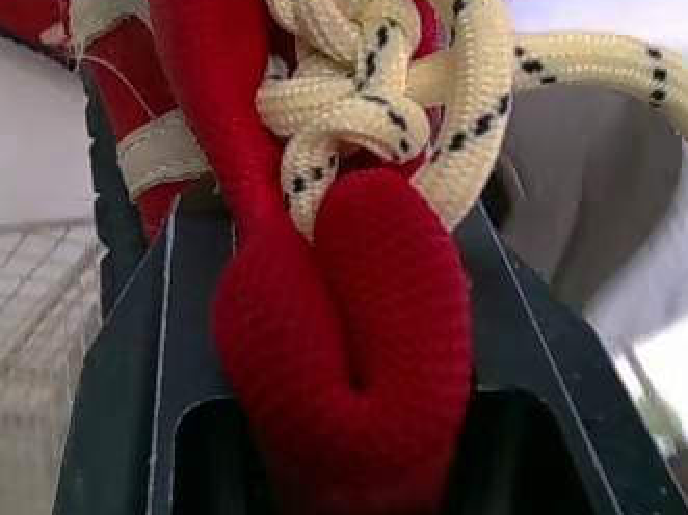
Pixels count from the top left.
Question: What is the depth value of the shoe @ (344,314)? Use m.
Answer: roughly 0.062 m

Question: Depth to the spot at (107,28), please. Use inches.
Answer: roughly 3.7 in

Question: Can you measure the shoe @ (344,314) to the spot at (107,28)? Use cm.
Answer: roughly 5.4 cm

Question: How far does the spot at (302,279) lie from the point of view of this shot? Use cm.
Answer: roughly 6.3 cm

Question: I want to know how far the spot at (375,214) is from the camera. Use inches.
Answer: roughly 2.5 in

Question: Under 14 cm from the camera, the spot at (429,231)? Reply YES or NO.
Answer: YES

